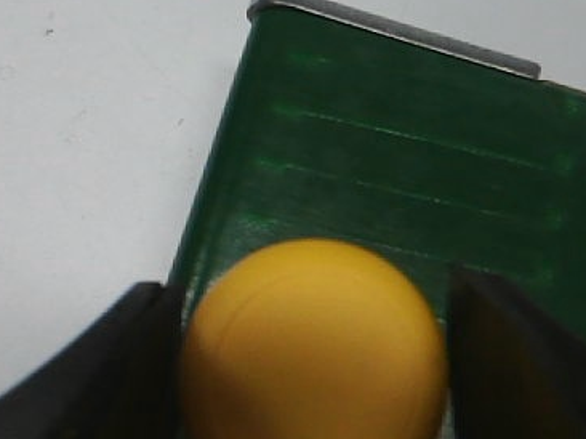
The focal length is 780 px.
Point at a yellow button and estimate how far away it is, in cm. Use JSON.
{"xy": [314, 362], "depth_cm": 11.0}
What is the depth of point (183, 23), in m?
0.284
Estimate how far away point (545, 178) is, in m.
0.208
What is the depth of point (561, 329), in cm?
10.1
